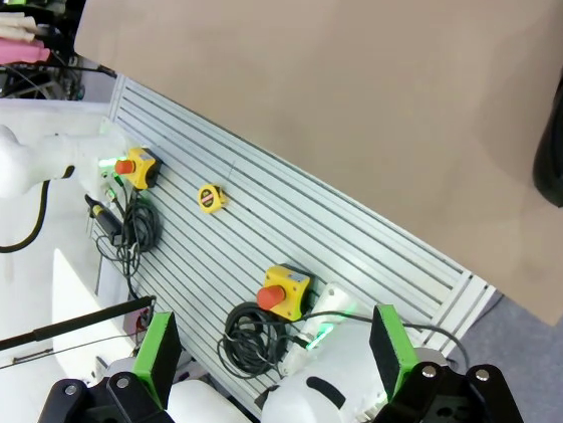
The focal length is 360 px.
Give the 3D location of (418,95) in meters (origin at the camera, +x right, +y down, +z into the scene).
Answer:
(0.161, -0.134, 0.391)

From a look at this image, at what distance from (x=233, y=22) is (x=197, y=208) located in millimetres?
428

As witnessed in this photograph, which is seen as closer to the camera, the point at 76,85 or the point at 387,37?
the point at 387,37

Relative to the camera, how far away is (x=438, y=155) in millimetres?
389

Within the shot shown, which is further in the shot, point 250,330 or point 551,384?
point 551,384

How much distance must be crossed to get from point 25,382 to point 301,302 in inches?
80.56

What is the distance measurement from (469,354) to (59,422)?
144.5 centimetres

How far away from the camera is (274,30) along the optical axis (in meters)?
0.49

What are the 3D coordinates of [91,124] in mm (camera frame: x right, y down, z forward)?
(-1103, -513, 1896)

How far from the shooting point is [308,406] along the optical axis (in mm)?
396

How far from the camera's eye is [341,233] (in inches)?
24.48

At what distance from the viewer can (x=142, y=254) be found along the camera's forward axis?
0.97m

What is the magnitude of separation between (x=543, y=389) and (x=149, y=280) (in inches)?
57.62

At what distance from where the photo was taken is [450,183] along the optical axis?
1.264 ft

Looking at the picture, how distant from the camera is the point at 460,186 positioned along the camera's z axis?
1.245ft

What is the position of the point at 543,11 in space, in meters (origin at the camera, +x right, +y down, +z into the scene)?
(0.296, -0.223, 0.287)

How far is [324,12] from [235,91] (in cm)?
18.4

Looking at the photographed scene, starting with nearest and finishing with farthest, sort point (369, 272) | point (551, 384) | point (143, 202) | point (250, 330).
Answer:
point (369, 272), point (250, 330), point (143, 202), point (551, 384)

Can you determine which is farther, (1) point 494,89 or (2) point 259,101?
(2) point 259,101

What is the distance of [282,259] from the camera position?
69.9 centimetres

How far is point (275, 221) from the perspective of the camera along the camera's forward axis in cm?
69.7

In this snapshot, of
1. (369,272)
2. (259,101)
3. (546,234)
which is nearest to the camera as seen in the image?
(546,234)

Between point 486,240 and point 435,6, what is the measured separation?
0.914 ft
